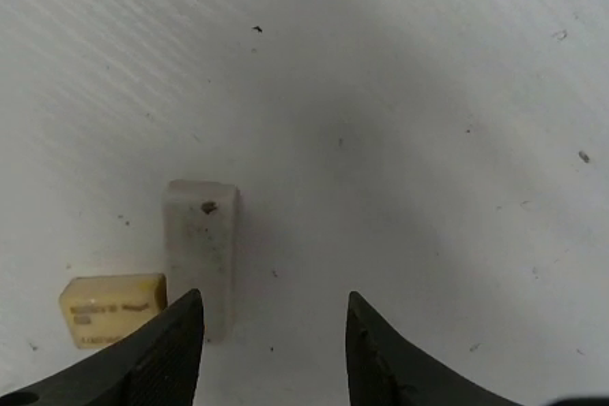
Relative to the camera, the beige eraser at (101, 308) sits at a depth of 0.172 metres.
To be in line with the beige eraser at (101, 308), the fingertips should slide 0.056 metres to the left.
